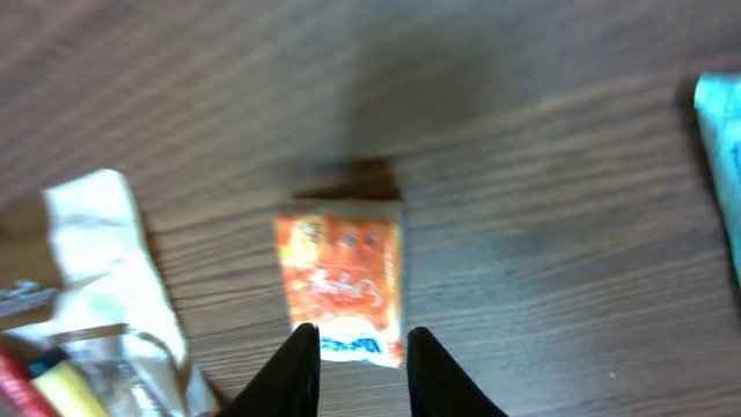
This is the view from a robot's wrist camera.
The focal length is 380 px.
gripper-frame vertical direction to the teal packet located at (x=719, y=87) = up
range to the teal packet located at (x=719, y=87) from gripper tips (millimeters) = 146
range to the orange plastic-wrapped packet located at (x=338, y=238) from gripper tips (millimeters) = 62
